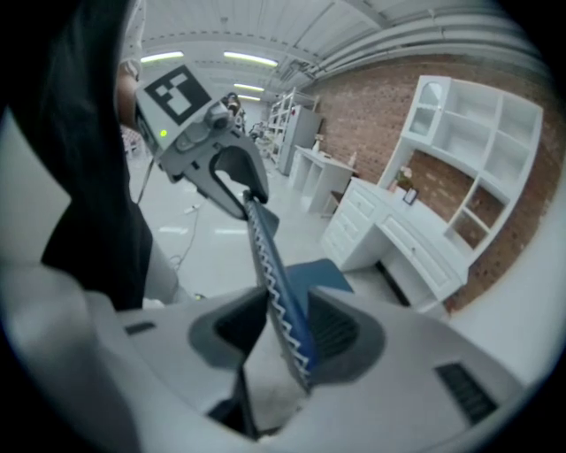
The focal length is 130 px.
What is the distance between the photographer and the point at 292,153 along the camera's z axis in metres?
2.74

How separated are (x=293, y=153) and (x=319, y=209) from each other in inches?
64.11

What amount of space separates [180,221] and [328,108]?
322.6cm

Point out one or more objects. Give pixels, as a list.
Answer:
- brick wall (372, 106)

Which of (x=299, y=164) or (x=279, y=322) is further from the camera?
(x=299, y=164)

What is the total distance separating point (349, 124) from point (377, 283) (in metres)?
2.29

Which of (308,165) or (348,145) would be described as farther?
(308,165)

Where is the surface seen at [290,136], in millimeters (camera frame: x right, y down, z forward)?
(76, -1875, 2589)

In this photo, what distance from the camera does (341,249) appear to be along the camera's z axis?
109.8 centimetres

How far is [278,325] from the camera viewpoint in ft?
0.31

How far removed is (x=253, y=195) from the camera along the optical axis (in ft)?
0.64

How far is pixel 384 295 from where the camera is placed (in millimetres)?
1023

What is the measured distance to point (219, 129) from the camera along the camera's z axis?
12.9 centimetres

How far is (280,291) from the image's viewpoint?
0.341 feet

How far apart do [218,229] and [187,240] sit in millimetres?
298

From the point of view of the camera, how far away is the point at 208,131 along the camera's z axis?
119 millimetres

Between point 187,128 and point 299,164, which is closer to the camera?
point 187,128

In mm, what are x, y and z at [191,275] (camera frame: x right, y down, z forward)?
(-651, 359, 755)
